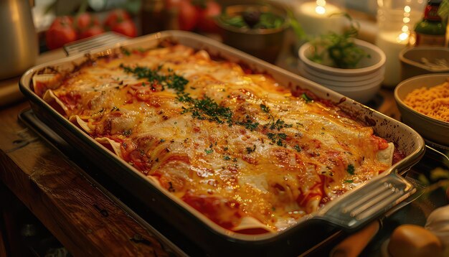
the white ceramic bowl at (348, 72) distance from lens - 86.8 cm.
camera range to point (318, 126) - 78.3 cm.
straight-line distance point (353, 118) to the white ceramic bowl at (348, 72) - 8.1 cm.
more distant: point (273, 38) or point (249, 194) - Point (273, 38).
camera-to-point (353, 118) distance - 81.2 cm.
